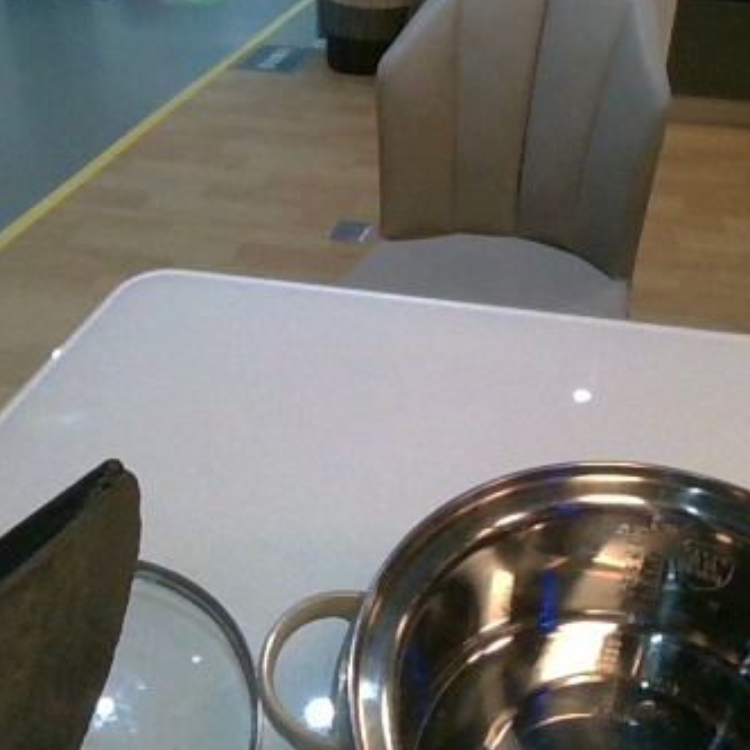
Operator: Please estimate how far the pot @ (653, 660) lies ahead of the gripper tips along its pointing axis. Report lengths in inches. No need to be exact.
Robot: 8 inches
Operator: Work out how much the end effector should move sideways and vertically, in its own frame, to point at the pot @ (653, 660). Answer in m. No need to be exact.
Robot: right: 0.10 metres; down: 0.29 metres
